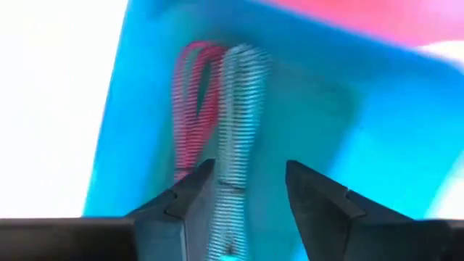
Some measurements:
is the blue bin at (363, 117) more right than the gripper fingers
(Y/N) Y
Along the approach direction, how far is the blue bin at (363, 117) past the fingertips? Still 0.032m.
